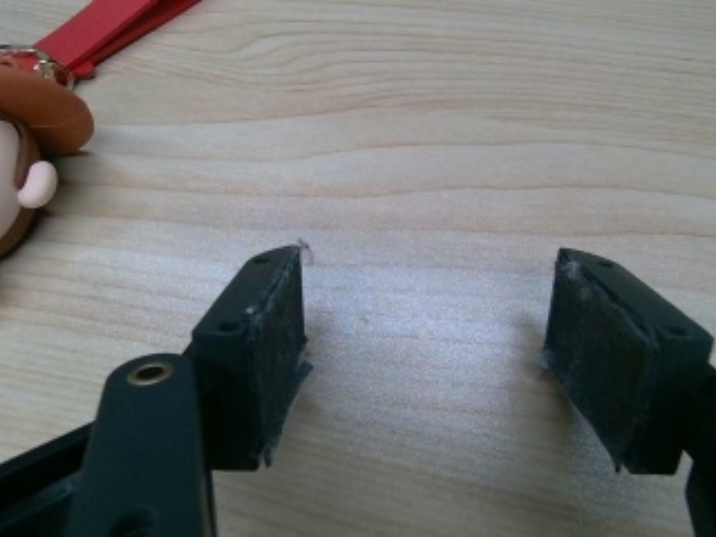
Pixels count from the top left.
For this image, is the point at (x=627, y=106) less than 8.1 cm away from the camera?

No.

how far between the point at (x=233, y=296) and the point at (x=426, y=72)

The Euclidean distance from the point at (x=233, y=296) to the point at (x=426, y=72) measures 10.8 cm.

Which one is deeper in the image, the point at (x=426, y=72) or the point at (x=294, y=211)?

From the camera's viewpoint, the farther of the point at (x=294, y=211) and the point at (x=426, y=72) is the point at (x=426, y=72).

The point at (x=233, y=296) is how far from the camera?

The picture puts the point at (x=233, y=296) at a depth of 7.6 cm.

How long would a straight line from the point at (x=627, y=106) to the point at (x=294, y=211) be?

The Euclidean distance from the point at (x=627, y=106) to the point at (x=294, y=211) measures 10.5 cm.

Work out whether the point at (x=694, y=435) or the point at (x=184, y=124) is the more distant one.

Between the point at (x=694, y=435) and the point at (x=184, y=124), the more distant from the lens is the point at (x=184, y=124).

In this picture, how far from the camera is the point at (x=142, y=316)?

The distance from the camera to the point at (x=142, y=316) is 11.5 cm.

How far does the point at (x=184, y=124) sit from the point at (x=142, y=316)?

The vector from the point at (x=142, y=316) to the point at (x=184, y=124) has a length of 6.1 cm.

